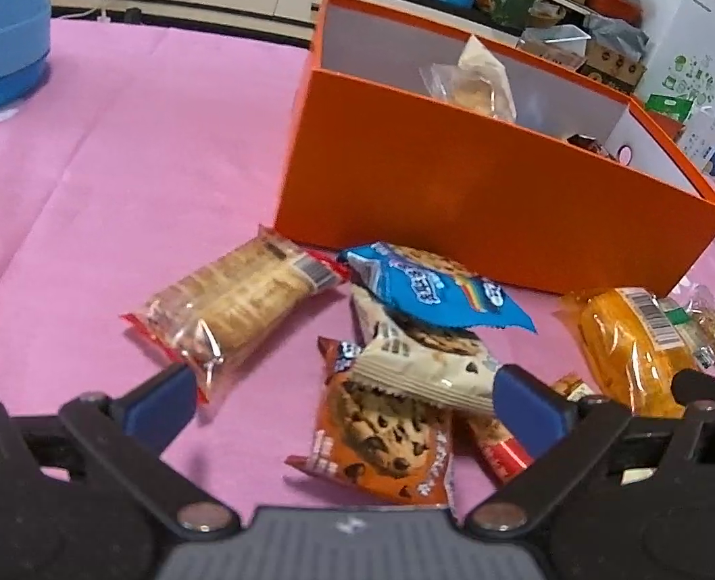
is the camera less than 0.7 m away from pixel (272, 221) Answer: Yep.
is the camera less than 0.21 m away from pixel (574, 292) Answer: Nope.
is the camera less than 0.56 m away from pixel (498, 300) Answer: Yep.
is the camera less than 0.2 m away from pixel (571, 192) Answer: Nope.
